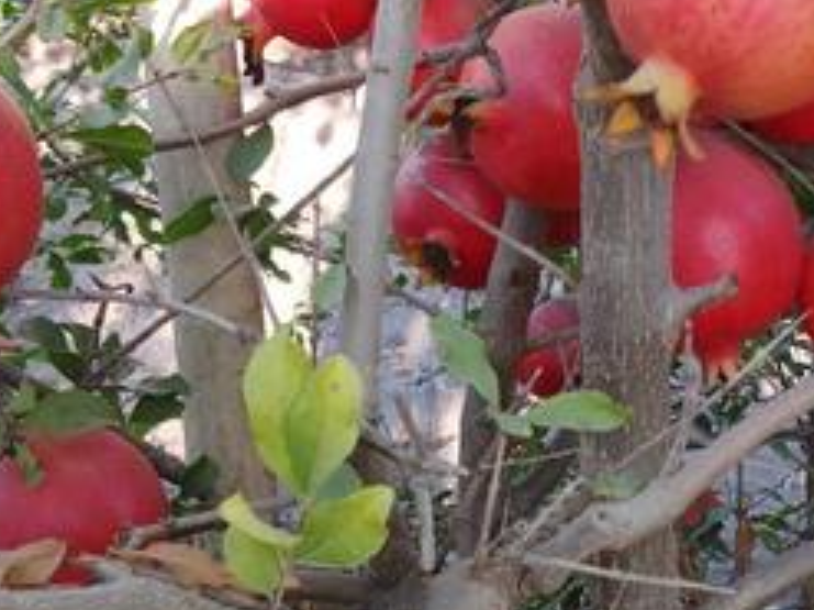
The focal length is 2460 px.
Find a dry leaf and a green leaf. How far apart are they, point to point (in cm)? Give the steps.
Dry leaf: at (179, 565), depth ≈ 75.4 cm
Green leaf: at (275, 400), depth ≈ 68.9 cm
Difference in the image plane ≈ 6.9 cm
Depth difference = 75.4 − 68.9 = 6.5 cm
Total distance = √(difference in the image plane² + depth difference²) = √(6.9² + 6.5²) = 9.5 cm
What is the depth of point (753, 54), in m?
0.819
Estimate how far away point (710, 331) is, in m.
0.985
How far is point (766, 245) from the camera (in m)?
0.964
